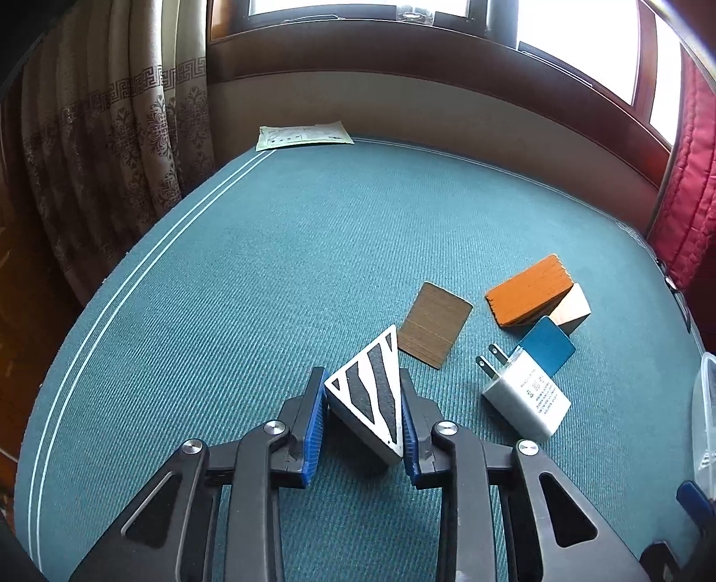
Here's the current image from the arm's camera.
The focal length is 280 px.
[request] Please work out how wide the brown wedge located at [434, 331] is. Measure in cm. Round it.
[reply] 3
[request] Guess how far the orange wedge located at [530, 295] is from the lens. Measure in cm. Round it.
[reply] 15
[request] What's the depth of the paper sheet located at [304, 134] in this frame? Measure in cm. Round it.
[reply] 37
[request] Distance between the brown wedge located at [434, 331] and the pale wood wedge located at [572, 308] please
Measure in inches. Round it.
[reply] 4
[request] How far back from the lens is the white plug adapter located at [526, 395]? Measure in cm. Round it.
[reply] 11
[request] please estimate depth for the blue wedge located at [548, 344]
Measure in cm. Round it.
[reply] 13
